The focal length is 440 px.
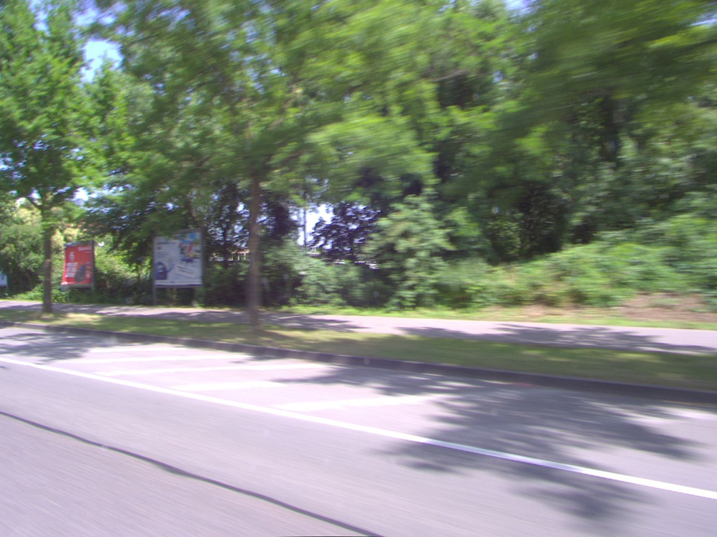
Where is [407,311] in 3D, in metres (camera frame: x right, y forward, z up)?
(1.54, 14.08, -1.33)

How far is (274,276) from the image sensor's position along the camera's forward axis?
695 inches

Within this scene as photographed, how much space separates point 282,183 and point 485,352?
33.4 feet

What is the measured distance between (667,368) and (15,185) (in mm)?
17041

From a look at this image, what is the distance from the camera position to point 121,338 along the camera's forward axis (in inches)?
424

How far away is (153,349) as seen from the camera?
9289 millimetres

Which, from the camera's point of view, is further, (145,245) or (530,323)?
(145,245)

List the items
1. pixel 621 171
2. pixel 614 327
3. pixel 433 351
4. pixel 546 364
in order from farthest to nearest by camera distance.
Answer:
pixel 621 171 → pixel 614 327 → pixel 433 351 → pixel 546 364

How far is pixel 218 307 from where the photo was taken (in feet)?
60.7

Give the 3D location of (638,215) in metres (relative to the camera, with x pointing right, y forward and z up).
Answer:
(10.69, 17.66, 1.95)

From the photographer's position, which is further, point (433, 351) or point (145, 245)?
point (145, 245)

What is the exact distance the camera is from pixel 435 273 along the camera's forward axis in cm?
1516

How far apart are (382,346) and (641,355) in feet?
15.0

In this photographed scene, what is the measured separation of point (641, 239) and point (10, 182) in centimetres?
2040

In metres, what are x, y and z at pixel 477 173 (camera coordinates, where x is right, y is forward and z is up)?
(2.07, 7.96, 1.61)

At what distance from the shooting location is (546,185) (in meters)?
18.6

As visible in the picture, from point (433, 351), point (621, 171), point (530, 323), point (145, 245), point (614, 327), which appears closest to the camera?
point (433, 351)

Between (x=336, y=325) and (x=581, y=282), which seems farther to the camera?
(x=581, y=282)

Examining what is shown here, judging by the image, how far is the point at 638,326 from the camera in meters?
11.1

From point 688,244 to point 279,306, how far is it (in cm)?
1354

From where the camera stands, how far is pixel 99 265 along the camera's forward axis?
29853 mm

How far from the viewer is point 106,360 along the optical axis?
7846mm

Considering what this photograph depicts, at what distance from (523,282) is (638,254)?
3617mm
